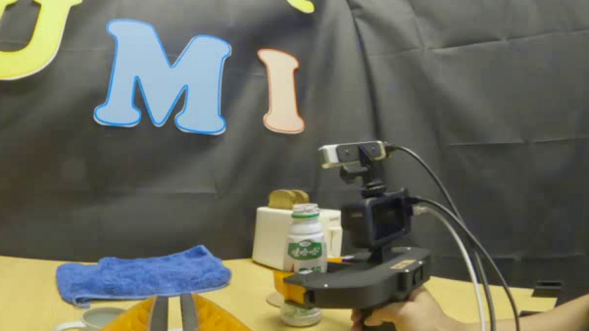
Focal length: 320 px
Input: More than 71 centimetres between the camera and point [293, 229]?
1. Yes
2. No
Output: 2. No
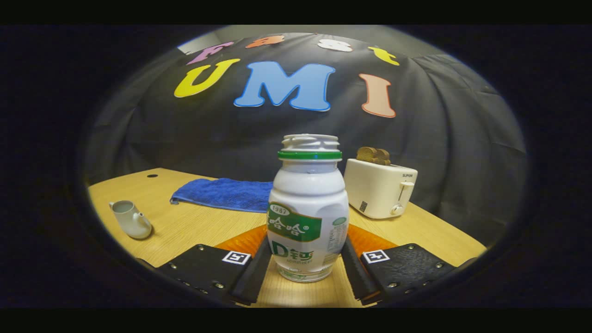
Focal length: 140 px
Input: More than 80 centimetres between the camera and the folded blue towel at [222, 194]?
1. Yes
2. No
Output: 2. No
